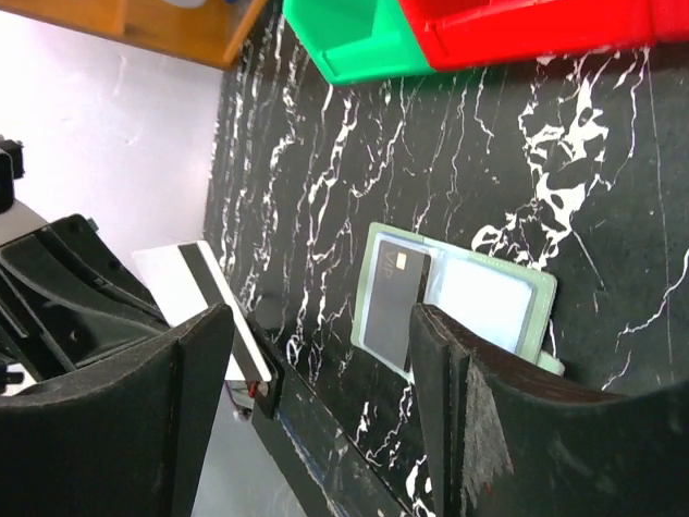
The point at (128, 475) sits 0.070 m from the camera.
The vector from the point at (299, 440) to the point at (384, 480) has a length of 0.141 m.
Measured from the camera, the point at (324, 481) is 0.404 m away.
